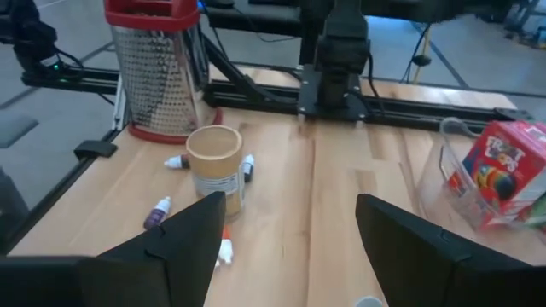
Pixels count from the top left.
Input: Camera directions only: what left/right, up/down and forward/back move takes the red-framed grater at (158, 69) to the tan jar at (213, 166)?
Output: 0.106 metres to the right; 0.136 metres down; 0.119 metres back.
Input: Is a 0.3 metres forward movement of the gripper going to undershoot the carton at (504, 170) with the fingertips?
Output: No.
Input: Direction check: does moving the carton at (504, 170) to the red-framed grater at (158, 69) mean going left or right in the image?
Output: Left.
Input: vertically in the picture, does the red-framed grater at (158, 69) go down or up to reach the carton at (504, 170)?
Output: Down.
